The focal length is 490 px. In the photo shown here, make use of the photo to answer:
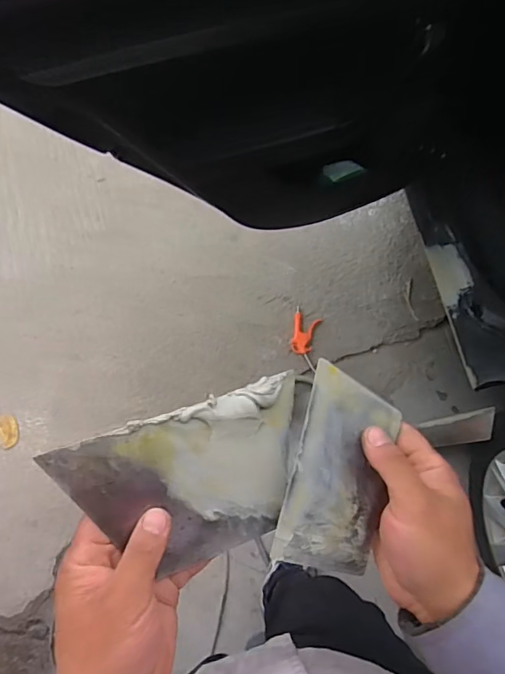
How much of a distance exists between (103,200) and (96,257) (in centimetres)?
25.9

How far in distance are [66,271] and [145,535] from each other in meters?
1.52

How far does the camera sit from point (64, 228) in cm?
176.0

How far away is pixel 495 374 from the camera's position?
1.10 m

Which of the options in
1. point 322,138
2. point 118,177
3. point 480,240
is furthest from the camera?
point 118,177

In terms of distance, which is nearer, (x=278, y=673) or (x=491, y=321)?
(x=278, y=673)

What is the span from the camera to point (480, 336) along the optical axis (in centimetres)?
116.1

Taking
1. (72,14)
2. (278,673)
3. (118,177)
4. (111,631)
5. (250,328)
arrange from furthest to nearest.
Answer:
(118,177) > (250,328) > (72,14) > (278,673) > (111,631)

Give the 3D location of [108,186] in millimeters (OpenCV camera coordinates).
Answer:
(-533, -551, 1848)

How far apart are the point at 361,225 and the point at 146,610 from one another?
5.391ft

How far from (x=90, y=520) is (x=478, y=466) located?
3.828 feet

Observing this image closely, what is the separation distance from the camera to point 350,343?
5.161 feet

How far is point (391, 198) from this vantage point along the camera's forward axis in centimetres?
179.2

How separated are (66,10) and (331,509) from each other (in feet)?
2.12

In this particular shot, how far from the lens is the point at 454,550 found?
297 millimetres

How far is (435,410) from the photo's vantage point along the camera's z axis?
1.49 meters

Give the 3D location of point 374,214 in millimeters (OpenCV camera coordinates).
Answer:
(439, -434, 1777)

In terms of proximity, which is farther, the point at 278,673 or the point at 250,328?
the point at 250,328

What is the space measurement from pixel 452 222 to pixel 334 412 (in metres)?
1.16

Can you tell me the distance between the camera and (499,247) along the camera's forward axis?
1.25 m

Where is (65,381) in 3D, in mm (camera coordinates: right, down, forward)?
(-585, 142, 1524)

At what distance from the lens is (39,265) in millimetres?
1694

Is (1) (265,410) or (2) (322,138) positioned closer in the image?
(1) (265,410)
